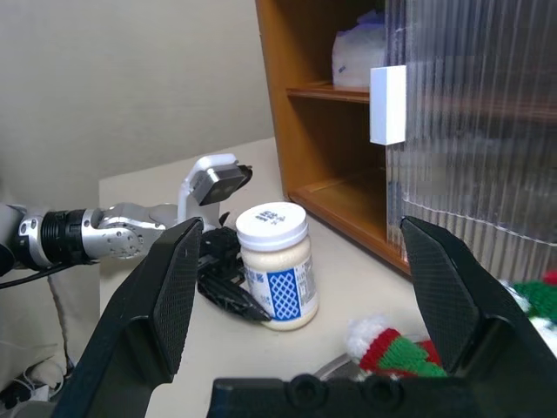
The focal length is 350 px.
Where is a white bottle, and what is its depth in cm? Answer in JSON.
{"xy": [273, 239], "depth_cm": 26.0}
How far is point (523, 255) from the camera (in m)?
0.217
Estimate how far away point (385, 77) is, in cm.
25.1
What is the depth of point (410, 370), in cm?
17.2
